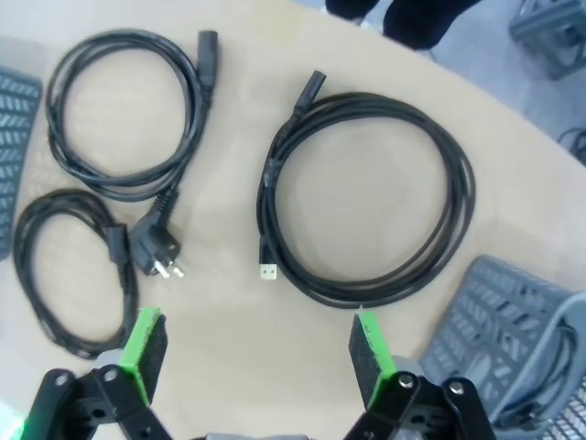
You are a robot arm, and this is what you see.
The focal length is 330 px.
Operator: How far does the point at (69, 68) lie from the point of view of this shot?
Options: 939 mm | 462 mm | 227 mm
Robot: 227 mm
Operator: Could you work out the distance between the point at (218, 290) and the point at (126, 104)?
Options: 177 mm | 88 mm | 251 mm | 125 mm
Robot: 177 mm
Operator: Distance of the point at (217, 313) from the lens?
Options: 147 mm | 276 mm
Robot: 276 mm
